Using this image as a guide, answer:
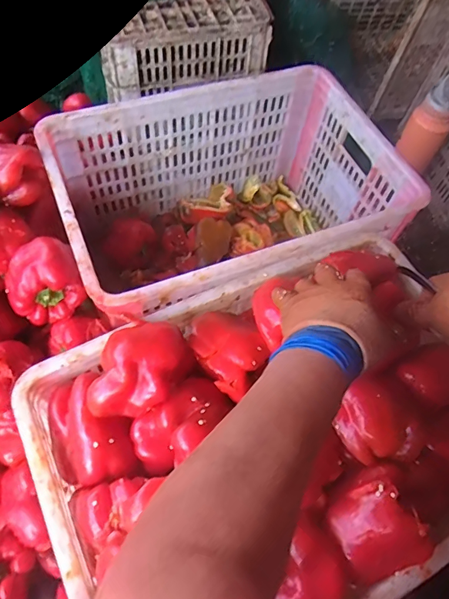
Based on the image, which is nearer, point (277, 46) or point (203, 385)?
point (203, 385)

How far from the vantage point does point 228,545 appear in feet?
0.650

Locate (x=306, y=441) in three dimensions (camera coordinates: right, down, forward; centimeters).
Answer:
(5.3, 9.1, 28.1)

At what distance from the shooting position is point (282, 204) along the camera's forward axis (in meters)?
0.960

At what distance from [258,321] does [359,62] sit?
991mm

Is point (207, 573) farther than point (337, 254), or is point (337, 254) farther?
point (337, 254)

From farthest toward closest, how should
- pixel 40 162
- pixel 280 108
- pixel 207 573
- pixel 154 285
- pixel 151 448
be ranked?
pixel 280 108
pixel 40 162
pixel 154 285
pixel 151 448
pixel 207 573

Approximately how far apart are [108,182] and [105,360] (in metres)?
0.442

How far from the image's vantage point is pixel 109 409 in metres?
0.446

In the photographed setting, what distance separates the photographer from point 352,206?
0.810 m

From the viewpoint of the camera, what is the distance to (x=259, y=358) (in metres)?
0.482

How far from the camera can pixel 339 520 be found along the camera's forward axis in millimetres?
428

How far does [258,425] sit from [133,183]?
653 millimetres

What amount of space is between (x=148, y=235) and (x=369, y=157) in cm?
41.2

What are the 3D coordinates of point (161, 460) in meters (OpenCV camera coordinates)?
(-0.068, 0.172, 0.465)

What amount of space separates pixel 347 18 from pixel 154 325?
107.9 centimetres

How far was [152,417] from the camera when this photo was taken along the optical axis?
1.512 feet

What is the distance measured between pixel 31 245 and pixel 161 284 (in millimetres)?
190

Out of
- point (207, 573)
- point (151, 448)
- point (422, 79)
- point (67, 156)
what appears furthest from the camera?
point (422, 79)

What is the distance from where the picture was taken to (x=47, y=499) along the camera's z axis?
1.368 ft

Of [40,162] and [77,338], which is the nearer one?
[77,338]

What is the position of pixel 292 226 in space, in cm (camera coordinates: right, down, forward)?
(14.3, -15.4, 91.3)

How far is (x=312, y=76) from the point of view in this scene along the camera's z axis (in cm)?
78.9
